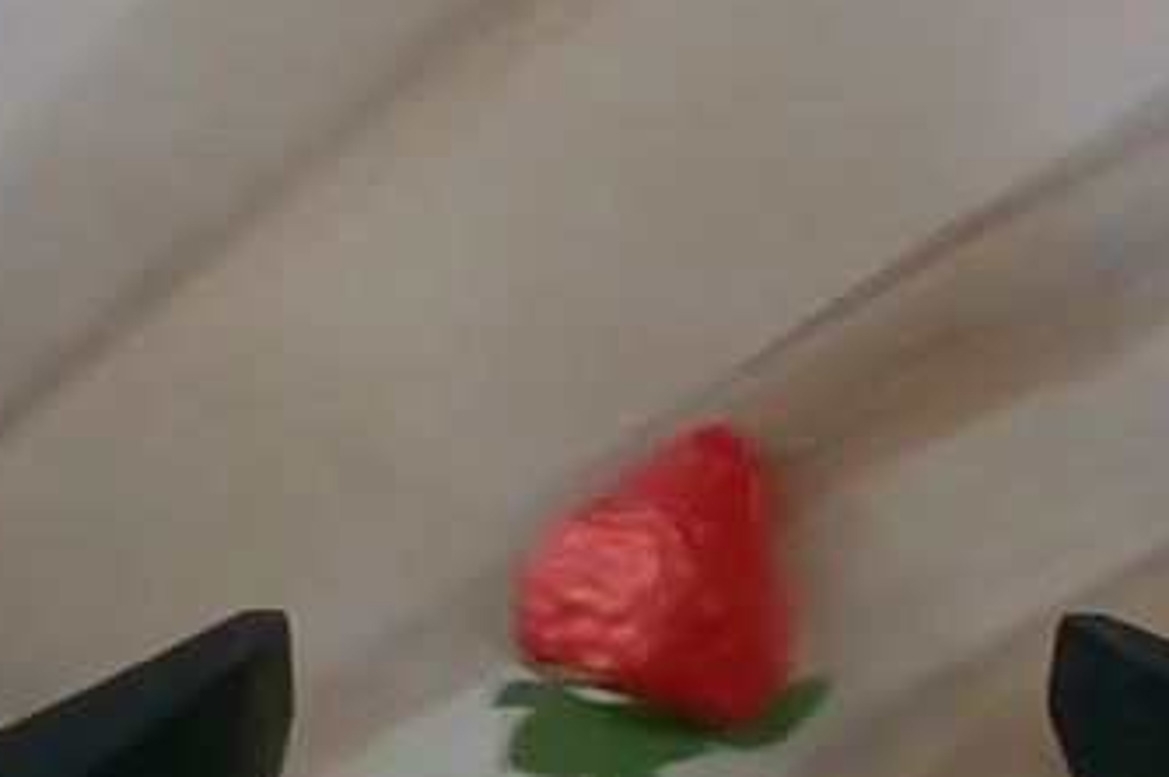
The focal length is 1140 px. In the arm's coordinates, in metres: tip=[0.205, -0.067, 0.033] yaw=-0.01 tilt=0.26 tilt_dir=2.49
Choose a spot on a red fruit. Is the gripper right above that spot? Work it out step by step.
Red fruit: pixel (652, 607)
Going straight down, the gripper lands at: (700, 597)
Offset right in the image ≈ -0.005 m
Offset up in the image ≈ 0.000 m
Image right, in the arm's axes = (cos(yaw), sin(yaw)) = (cos(-0.01), sin(-0.01)) = (1.000, -0.010)
Image up, in the arm's axes = (-sin(yaw), cos(yaw)) = (0.010, 1.000)
Move = offset right × image right + offset up × image up = -0.005 × (1.000, -0.010) + 0.000 × (0.010, 1.000) = (-0.005, 0.000) m
Target = tip + move = (0.205, -0.067) + (-0.005, 0.000) = (0.200, -0.067) m
Length of the move = √((-0.005)² + 0.000²) = 0.005 m
Lined up (within 0.02 m)? 0.005 < 0.02, so yes
